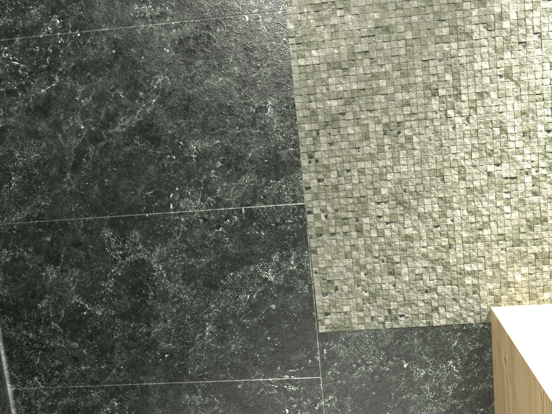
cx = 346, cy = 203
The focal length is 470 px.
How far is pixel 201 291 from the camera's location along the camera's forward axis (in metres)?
1.46

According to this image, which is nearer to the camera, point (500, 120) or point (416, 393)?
point (500, 120)

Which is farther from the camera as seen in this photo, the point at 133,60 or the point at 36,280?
the point at 36,280

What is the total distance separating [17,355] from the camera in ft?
5.04

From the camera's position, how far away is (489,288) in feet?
4.56

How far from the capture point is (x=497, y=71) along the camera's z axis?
1.31 metres

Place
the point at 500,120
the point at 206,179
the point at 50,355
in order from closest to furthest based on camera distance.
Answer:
the point at 500,120 < the point at 206,179 < the point at 50,355

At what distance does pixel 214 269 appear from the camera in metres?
1.45

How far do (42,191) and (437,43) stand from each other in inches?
50.0

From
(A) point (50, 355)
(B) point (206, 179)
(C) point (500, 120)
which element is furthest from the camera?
(A) point (50, 355)

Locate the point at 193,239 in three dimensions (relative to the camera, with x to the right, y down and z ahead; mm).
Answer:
(-467, 109, 1440)

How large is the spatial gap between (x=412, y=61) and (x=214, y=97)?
1.90 feet

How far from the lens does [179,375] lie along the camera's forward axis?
150 centimetres

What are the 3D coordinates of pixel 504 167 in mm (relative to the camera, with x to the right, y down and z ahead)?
(451, -101, 1342)

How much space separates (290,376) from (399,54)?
40.4 inches

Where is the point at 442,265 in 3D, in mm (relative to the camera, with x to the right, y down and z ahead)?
(285, 184, 1395)

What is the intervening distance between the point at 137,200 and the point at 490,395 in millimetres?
1230

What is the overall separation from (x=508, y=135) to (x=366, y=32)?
0.49 m

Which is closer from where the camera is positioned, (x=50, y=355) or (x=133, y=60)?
(x=133, y=60)

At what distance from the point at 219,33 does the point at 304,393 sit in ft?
3.67

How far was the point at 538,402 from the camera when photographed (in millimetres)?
984

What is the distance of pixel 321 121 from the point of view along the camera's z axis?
53.5 inches

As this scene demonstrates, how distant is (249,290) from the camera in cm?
145
